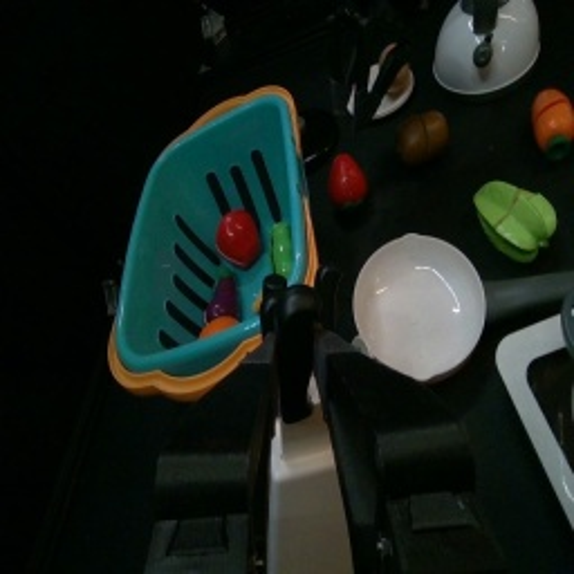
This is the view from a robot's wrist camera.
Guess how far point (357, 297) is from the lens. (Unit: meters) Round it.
I'd estimate 0.33 meters.
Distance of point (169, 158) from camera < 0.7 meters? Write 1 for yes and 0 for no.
1
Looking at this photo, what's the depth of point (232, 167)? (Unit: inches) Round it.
Point (232, 167) sits about 16 inches away.
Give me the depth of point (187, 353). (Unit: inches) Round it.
I'd estimate 10 inches.
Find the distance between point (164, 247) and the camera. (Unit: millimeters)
377 millimeters.
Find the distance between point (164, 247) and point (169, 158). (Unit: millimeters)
85 millimeters
